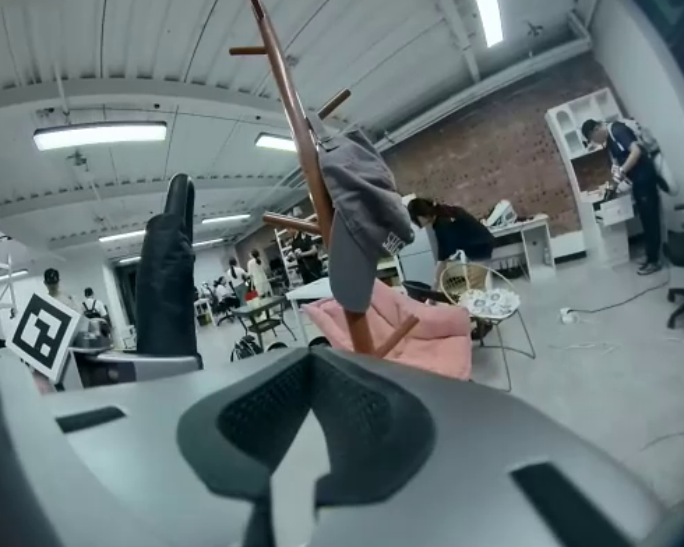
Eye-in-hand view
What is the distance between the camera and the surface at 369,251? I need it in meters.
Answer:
0.269 meters.
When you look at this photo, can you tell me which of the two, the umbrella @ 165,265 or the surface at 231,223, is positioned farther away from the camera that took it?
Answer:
The surface at 231,223.
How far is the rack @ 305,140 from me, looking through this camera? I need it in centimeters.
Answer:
27.5 centimeters.
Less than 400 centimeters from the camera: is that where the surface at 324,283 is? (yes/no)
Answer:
Yes.
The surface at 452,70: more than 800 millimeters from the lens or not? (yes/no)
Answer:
Yes.
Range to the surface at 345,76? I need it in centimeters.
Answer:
169.4 centimeters.
